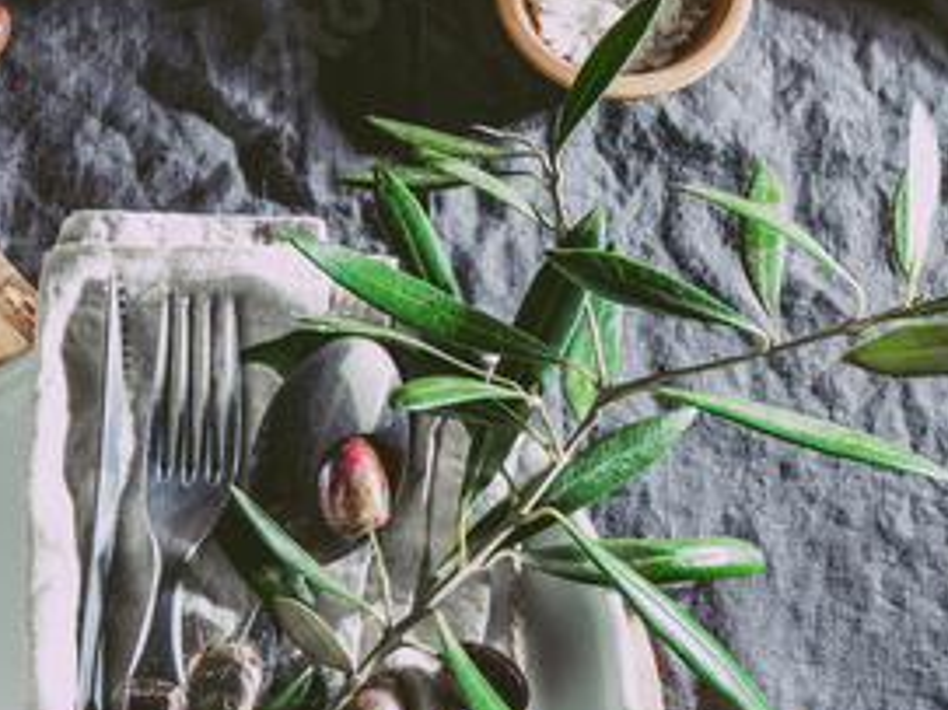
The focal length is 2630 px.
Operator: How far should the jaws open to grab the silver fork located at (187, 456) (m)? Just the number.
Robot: 0.024
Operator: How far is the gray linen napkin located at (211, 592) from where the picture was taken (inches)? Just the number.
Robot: 28.0
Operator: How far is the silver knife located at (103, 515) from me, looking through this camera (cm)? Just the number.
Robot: 70.0
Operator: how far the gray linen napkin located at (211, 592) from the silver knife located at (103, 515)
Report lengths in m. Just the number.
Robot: 0.038
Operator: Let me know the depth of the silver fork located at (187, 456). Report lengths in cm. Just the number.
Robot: 70.3
